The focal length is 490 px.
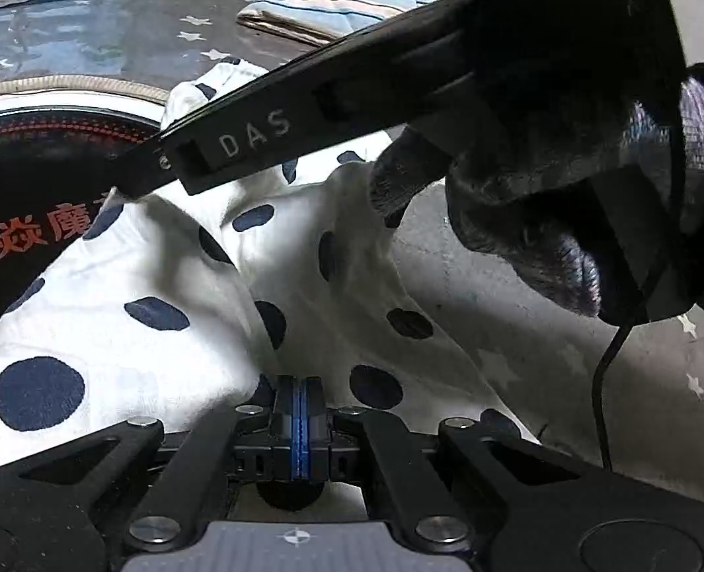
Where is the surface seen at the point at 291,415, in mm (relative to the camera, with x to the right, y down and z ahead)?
(-14, 31, 113)

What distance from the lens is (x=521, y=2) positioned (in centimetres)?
8.1

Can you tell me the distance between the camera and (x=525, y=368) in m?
0.227

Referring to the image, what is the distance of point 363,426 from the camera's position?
10.3 cm

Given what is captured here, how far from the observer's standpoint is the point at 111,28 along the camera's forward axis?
34.9 cm

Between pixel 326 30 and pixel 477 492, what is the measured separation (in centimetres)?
44.9

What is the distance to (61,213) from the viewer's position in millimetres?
200

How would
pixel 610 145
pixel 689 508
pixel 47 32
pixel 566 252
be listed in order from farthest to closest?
1. pixel 47 32
2. pixel 566 252
3. pixel 610 145
4. pixel 689 508

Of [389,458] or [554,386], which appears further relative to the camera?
[554,386]

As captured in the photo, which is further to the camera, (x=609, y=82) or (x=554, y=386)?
(x=554, y=386)

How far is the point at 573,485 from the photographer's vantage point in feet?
0.228

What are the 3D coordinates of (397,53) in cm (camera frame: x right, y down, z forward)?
(1.0, -4.5, 8.9)

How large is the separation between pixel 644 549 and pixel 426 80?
3.53 inches

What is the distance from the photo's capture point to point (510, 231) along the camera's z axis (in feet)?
0.425

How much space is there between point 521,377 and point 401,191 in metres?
0.118

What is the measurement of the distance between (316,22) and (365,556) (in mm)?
471

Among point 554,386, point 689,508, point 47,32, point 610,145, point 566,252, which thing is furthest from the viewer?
point 47,32

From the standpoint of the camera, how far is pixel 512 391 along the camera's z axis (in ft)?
0.700

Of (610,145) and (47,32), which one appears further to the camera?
(47,32)

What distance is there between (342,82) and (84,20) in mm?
400

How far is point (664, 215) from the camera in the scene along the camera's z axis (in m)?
0.119

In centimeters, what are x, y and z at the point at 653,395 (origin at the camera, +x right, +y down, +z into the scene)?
(18.1, 6.5, 24.8)

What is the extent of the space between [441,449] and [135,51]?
370 mm
